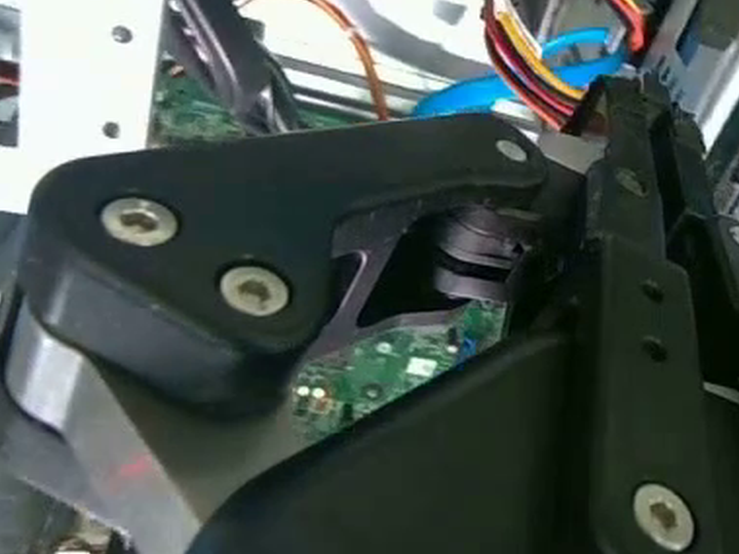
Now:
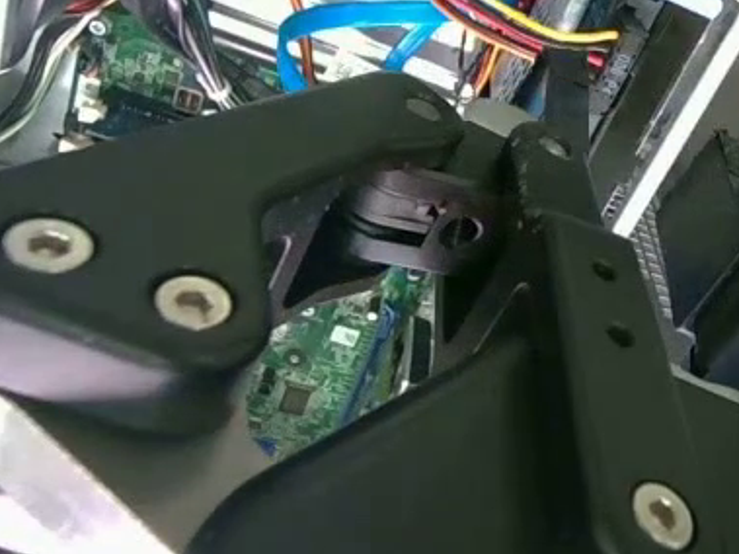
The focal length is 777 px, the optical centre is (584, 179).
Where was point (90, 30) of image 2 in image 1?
hidden
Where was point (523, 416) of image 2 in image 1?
on the gripper
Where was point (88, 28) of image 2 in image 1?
hidden
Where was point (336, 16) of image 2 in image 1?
[454, 102]
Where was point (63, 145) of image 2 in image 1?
hidden
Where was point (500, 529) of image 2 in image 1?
on the gripper
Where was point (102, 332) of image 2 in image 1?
on the gripper
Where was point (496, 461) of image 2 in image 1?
on the gripper
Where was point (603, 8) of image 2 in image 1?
out of view
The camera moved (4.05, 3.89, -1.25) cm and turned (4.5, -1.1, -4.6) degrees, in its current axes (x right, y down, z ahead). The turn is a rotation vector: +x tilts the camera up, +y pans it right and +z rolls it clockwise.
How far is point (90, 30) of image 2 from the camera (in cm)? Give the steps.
In image 1: hidden, so can't triangulate
Depth ≈ 30.6 cm
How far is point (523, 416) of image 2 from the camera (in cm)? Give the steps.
In image 1: it moves with the camera, so can't triangulate
Depth ≈ 7.5 cm
